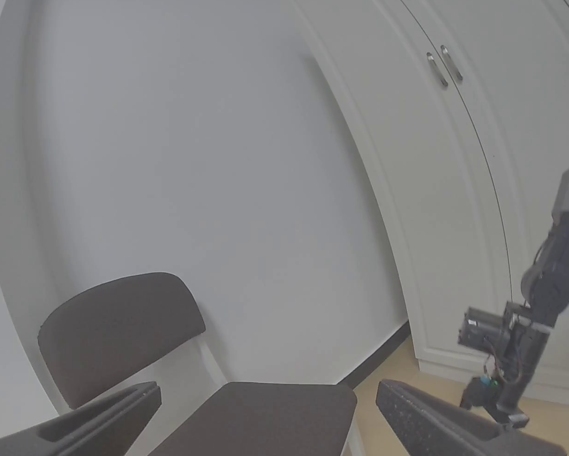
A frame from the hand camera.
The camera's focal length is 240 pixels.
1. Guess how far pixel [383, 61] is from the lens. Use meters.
0.670 meters
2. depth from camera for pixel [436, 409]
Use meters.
0.052 meters
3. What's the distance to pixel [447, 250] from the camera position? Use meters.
0.681 meters
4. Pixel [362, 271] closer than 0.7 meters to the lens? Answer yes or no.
no
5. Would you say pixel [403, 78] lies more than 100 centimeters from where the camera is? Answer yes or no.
no
